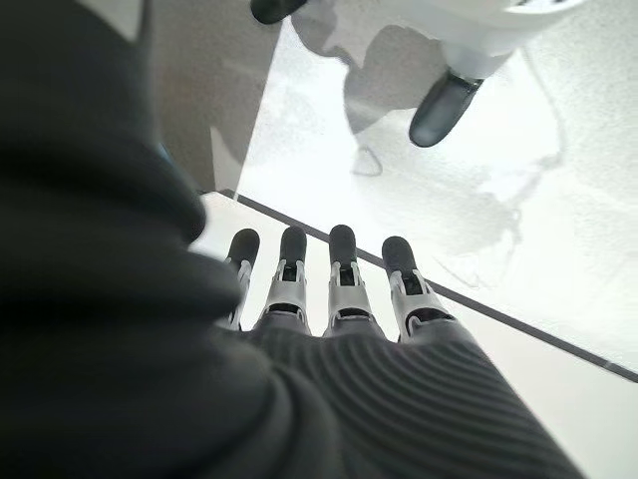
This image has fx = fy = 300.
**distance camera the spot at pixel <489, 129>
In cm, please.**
48.7 cm

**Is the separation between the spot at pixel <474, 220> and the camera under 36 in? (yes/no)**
yes

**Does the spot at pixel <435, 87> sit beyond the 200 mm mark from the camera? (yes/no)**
yes

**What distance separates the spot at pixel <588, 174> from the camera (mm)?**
459 mm

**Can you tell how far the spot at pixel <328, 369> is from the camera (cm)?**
6.6 cm

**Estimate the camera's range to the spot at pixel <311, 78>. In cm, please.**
55.0 cm

